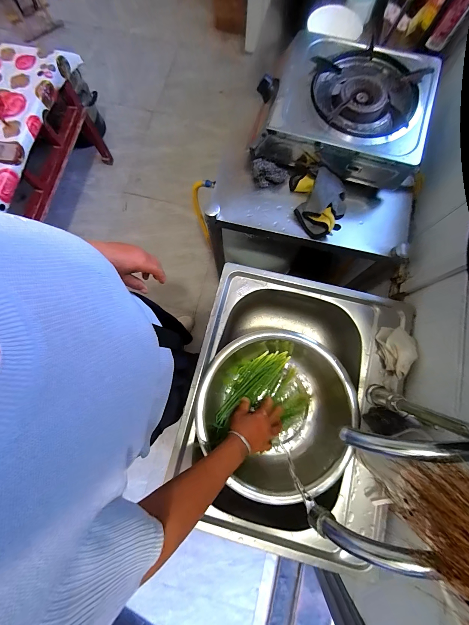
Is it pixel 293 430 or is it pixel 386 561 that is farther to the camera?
pixel 293 430

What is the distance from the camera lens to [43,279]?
0.217m

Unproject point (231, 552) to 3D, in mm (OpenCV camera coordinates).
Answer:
(-14, 1042, 1116)

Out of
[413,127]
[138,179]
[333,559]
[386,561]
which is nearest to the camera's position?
[386,561]

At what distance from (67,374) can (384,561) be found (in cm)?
30.1

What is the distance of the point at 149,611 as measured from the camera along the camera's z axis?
107.7 centimetres

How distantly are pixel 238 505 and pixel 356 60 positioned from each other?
1.005 m

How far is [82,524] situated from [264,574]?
139.8 centimetres

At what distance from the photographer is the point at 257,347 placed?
0.632 metres

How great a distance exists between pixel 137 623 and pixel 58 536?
141.3 centimetres

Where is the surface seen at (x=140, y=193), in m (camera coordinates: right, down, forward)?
(-0.550, -0.701, 1.511)

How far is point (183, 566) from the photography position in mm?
1105

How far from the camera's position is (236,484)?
1.602 ft

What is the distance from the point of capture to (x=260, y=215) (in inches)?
24.32

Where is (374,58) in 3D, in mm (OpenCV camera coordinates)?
(313, -565, 573)

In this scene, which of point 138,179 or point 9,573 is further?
point 138,179

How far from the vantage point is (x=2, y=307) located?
184 millimetres

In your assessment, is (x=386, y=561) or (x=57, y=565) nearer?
(x=57, y=565)

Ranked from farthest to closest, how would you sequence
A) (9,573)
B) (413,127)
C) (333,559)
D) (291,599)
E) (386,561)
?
(291,599) → (413,127) → (333,559) → (386,561) → (9,573)

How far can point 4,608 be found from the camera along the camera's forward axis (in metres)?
0.142

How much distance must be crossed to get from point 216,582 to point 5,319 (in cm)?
147.2

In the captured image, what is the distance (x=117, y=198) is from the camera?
4.992ft

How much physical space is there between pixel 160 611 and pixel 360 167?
69.14 inches
